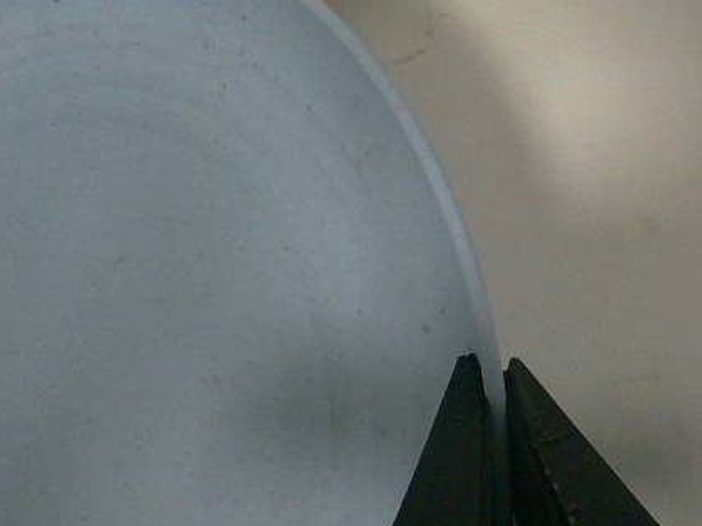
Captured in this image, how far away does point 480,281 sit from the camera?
9.6 centimetres

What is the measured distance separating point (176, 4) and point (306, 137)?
41 mm

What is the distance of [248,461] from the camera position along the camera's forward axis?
0.131m

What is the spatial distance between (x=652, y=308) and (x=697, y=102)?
0.143 ft

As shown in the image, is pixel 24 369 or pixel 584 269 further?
pixel 24 369

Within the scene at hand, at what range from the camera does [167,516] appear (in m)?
0.135

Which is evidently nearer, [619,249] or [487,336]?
[487,336]

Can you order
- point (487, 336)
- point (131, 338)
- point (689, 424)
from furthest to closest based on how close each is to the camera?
point (131, 338)
point (689, 424)
point (487, 336)

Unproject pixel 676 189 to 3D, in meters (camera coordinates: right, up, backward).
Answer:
(0.065, 0.015, -0.127)

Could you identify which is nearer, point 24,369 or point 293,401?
point 293,401

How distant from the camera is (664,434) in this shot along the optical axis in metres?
0.121

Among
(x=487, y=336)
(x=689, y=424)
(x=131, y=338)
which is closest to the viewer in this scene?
(x=487, y=336)

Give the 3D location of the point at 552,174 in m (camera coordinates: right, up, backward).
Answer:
(0.042, 0.018, -0.135)

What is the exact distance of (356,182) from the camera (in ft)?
0.402

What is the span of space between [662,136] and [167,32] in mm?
107

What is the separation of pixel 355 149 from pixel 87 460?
0.084 m

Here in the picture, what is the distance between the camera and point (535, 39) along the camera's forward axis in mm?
141

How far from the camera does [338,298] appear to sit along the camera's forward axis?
127mm

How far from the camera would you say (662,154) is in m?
0.129

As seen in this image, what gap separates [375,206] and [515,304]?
0.117 feet

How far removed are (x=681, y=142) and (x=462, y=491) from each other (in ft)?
0.298

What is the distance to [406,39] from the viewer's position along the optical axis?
0.148m

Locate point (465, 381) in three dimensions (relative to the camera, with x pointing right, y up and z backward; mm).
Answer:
(16, -16, -91)
